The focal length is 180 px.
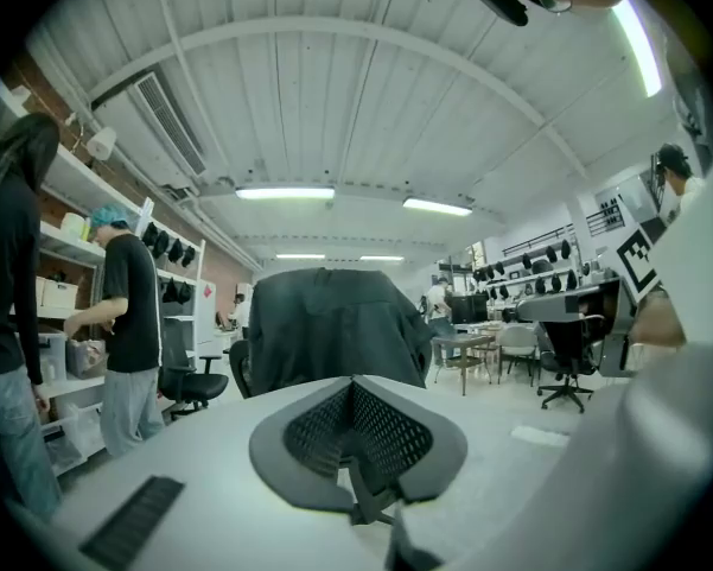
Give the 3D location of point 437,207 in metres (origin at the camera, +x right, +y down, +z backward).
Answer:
(1.215, -1.178, -2.447)

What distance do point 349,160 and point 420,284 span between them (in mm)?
4611

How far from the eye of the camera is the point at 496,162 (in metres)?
1.818

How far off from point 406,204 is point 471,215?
1706mm

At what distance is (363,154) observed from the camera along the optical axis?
1.942 m

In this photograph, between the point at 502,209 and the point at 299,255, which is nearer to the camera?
the point at 502,209

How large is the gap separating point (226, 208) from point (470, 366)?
15.273 ft

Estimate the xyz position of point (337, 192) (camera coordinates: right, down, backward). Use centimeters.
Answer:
(-27.2, -134.2, -241.5)

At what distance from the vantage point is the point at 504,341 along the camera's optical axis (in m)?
1.924

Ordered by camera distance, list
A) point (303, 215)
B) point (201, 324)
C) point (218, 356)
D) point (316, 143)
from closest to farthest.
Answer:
1. point (218, 356)
2. point (316, 143)
3. point (201, 324)
4. point (303, 215)

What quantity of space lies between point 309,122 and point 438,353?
383.3cm

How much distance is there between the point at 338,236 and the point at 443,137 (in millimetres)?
3186

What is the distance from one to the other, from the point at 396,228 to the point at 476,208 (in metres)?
1.770

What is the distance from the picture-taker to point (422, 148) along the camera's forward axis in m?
1.818

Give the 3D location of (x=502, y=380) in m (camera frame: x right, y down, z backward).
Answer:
(2.172, 1.411, -2.056)

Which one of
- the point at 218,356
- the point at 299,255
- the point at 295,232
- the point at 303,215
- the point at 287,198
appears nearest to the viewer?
the point at 218,356

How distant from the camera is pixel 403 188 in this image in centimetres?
259.8

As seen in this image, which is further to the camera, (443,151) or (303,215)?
(303,215)

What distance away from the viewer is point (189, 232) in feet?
7.536

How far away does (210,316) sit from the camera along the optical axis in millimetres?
2155

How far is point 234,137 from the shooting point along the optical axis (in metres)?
1.394

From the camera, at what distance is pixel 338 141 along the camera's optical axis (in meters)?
1.724
